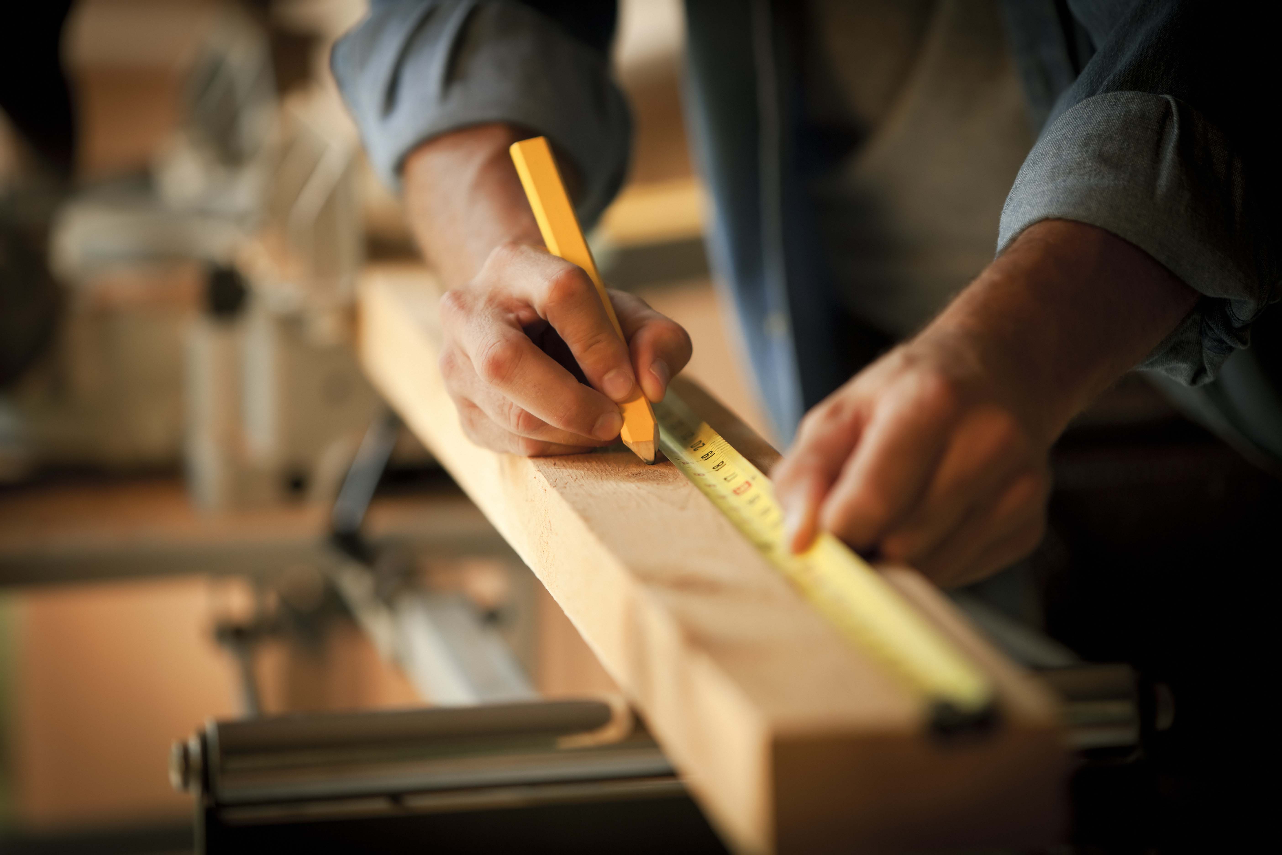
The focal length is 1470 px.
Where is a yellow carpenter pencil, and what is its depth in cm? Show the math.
Position in the image: (580, 255)
Endpoints: (526, 140), (651, 460)
Size in pixels = sqrt((651 - 526)**2 + (460 - 140)**2) = 344 px
Physical size ~ 15.5 cm
Depth = focal length * physical size / size in pixels = 1470 * 15.5 / 344 = 66.2 cm
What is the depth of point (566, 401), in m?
0.60
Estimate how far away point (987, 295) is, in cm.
54.1
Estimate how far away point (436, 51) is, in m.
0.85
